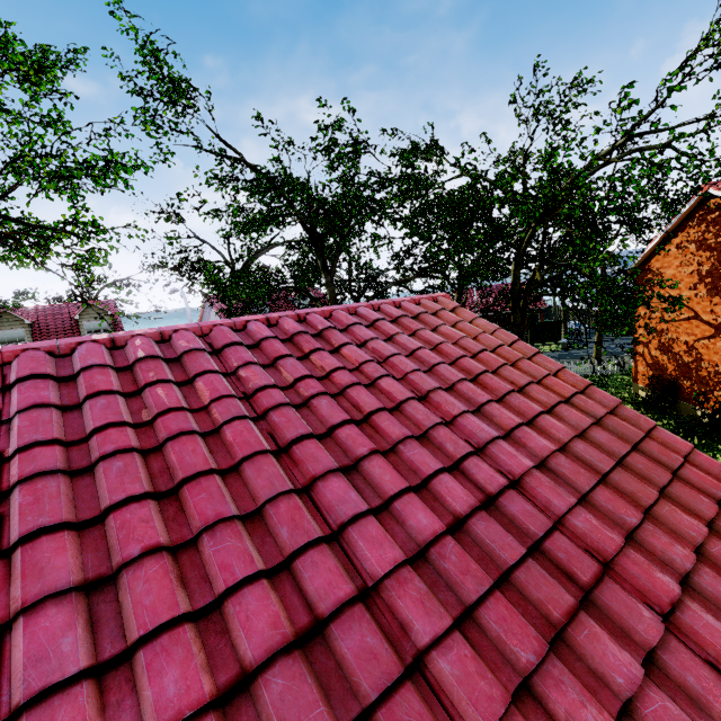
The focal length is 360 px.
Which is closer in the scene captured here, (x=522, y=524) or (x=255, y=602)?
(x=255, y=602)

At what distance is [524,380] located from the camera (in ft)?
18.1

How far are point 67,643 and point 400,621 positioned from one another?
78.7 inches

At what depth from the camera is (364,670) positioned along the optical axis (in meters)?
2.20

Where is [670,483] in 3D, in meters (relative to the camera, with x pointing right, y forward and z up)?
(3.70, 4.30, -1.47)

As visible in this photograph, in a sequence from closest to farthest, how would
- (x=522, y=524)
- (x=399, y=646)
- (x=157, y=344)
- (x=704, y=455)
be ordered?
(x=399, y=646) → (x=522, y=524) → (x=157, y=344) → (x=704, y=455)

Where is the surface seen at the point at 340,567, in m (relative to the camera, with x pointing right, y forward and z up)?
(-0.15, 2.71, -1.55)

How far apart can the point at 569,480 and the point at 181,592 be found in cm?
388

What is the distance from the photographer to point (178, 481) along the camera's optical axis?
2.98 m

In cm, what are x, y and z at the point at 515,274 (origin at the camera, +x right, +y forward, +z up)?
(657, 1529, 366)

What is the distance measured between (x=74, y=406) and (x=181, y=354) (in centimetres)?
120

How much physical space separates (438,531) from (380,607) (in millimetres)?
770

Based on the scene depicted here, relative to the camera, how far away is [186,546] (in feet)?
8.70

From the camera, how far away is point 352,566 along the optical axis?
9.12 ft

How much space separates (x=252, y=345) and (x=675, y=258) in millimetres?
19993

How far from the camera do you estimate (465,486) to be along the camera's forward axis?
12.1 ft

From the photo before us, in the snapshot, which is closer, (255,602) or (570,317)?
(255,602)

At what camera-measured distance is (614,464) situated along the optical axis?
4.39 m

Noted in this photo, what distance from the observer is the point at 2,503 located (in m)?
2.62

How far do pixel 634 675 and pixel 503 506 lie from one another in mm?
1373

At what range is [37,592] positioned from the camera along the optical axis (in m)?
2.15

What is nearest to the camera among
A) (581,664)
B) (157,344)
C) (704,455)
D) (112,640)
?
(112,640)
